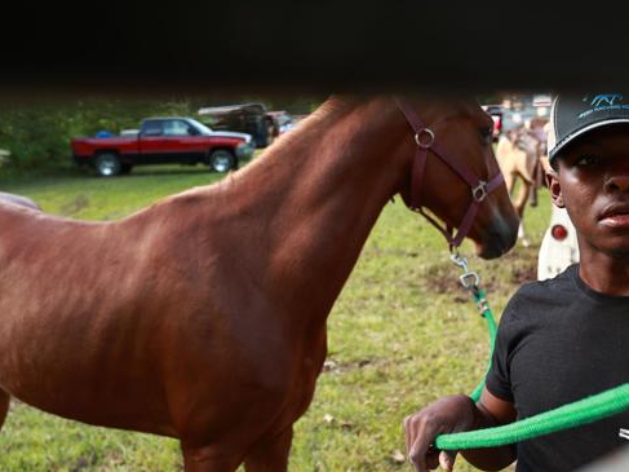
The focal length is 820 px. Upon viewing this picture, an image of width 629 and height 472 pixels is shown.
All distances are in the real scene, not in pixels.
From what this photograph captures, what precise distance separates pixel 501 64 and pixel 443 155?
8.07 feet

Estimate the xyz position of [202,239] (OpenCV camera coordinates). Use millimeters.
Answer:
(-355, 13, 2624)

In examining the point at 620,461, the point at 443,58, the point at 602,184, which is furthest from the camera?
the point at 602,184

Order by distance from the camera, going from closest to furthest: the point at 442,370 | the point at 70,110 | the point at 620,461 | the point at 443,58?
the point at 620,461, the point at 443,58, the point at 70,110, the point at 442,370

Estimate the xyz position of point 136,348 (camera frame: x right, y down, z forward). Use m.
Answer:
(-0.57, 0.36, 2.63)

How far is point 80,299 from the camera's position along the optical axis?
2.71m

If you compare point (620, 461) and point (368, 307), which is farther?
point (368, 307)

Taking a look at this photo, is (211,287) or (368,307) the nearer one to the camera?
(211,287)

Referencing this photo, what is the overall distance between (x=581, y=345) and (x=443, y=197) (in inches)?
49.7

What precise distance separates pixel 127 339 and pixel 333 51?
250cm

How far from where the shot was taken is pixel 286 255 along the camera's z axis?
2577 mm

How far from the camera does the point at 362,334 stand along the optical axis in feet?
21.6

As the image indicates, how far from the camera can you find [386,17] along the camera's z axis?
23 centimetres

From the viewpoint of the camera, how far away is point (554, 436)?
153 centimetres

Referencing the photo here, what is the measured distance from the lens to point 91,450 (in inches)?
179

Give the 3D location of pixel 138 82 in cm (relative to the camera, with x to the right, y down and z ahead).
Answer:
(-5, -4, 22)

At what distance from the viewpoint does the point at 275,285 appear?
2.57m

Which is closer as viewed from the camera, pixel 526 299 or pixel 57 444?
pixel 526 299

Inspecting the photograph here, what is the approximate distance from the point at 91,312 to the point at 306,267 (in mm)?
721

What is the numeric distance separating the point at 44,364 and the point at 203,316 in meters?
0.62

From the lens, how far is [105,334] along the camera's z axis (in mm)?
2651

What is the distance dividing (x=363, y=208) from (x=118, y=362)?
932 millimetres

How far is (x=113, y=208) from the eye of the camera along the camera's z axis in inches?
275
